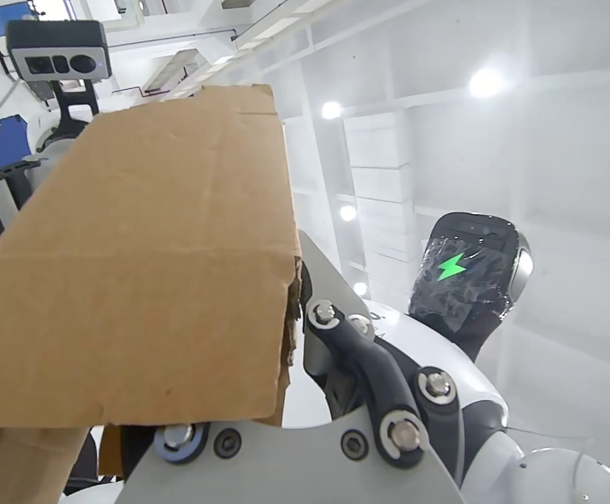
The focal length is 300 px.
Input: Work out how far pixel column 495, row 7 is from the camera's viewpoint.
Output: 398.9 cm
Input: Is the carton near column 136, row 273 out past 5 cm from the camera?
Output: Yes
Input: In the actual world, the carton near column 136, row 273 is how far from pixel column 421, row 141?
Output: 614.1 cm
